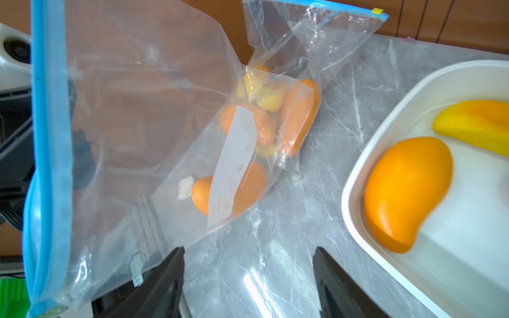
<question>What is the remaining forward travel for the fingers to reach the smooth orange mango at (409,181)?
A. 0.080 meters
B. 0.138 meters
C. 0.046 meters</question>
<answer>B.</answer>
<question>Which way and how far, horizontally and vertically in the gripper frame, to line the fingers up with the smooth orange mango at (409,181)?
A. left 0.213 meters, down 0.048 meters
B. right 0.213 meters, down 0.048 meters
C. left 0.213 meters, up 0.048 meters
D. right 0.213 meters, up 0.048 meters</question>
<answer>B.</answer>
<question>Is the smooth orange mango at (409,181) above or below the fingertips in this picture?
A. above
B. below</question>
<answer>A.</answer>
